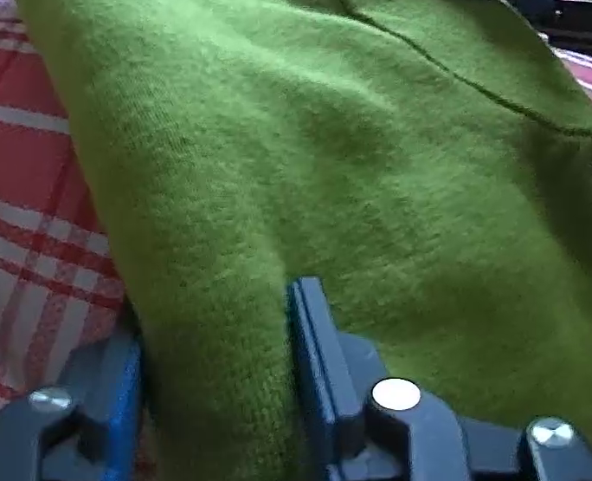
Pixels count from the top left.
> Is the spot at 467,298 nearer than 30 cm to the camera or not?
Yes.
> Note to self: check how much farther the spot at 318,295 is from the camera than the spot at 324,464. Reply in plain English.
By about 3.2 cm.
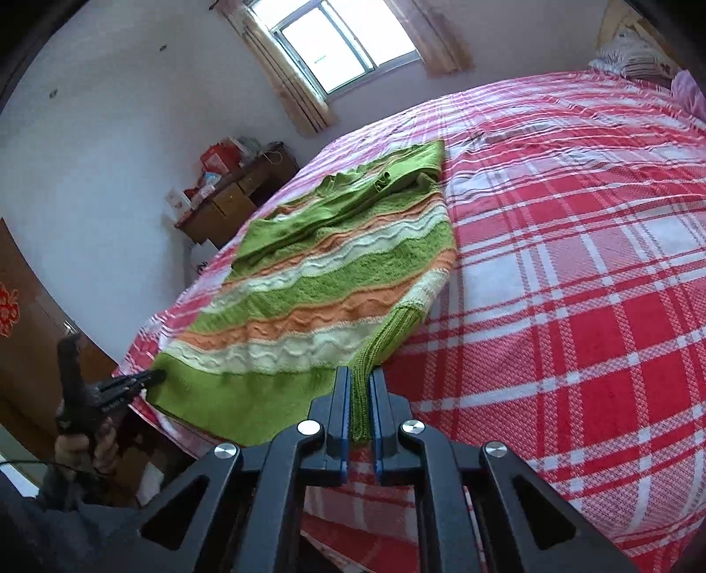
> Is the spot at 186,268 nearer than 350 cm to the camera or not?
Yes.
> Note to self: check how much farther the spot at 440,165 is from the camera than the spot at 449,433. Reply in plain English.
By about 20.8 cm.
